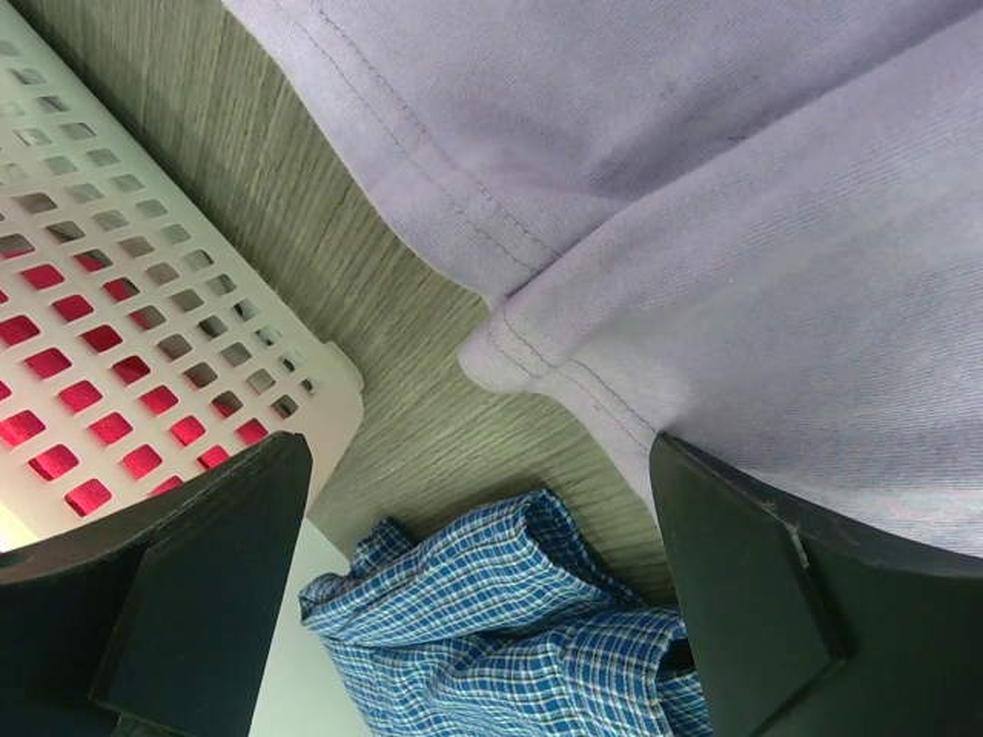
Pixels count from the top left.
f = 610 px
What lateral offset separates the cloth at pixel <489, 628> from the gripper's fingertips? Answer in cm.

0.2 cm to the right.

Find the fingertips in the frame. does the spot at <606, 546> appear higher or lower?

Lower.

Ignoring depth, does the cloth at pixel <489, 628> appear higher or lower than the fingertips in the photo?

Lower.

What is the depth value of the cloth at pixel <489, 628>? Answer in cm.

Approx. 22.3 cm.

